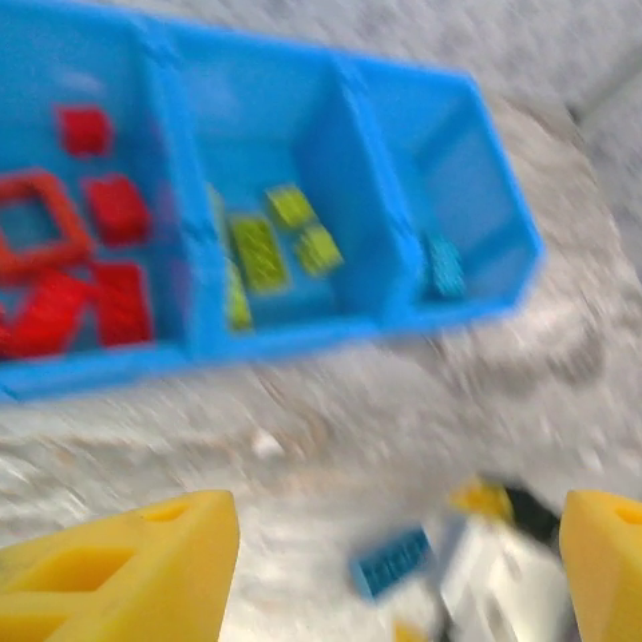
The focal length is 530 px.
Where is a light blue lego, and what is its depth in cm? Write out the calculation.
Position in the image: (392, 563)
Edges: (356, 584), (429, 538)
Span in pixels = √((429 - 356)² + (584 - 538)²) = 86 px
True span ≈ 6.7 cm
Depth = focal length · true span / span in pixels = 530 · 6.7 / 86 = 41.3 cm
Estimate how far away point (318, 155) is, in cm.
48.4
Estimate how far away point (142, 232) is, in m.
0.398
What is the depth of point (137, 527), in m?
0.074
